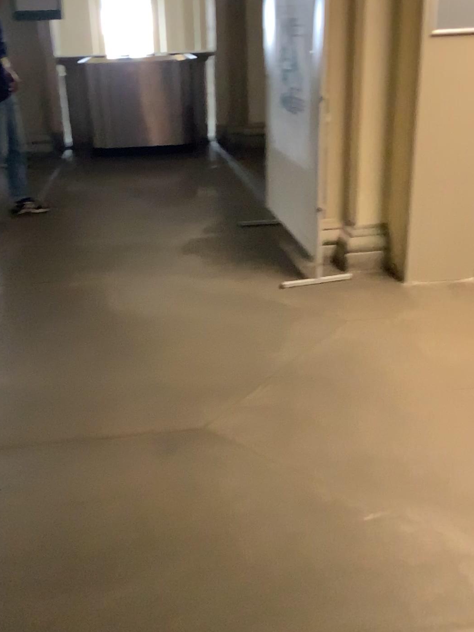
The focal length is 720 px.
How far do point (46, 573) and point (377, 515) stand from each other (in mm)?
1013

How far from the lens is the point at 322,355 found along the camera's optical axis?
334cm

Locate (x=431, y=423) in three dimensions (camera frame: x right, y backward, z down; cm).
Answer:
(74, -279, 41)

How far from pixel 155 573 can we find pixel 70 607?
250mm

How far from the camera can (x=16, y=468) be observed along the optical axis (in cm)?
257

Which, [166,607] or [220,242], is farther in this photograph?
[220,242]

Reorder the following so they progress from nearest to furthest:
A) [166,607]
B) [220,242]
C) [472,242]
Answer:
[166,607]
[472,242]
[220,242]

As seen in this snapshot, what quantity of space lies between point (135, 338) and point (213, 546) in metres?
1.51

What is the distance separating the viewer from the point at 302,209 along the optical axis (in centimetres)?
456

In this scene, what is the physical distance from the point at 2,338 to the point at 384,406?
188 cm

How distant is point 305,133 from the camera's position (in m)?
4.38

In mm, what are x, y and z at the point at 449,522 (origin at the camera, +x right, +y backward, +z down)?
(650, -2287, 632)

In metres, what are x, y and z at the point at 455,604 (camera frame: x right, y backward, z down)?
(0.58, -2.00, 0.76)

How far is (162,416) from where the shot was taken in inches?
113

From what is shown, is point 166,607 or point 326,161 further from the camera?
point 326,161

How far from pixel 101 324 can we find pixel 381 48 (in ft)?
7.00

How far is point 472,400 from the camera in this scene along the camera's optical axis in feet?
9.65

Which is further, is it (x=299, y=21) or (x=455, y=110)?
(x=299, y=21)

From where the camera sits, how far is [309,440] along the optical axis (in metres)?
2.70

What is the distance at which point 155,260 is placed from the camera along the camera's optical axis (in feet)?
15.0

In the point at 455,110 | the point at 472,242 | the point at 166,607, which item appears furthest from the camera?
the point at 472,242

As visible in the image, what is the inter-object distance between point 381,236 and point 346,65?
1004 mm

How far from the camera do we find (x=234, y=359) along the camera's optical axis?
3.32 meters
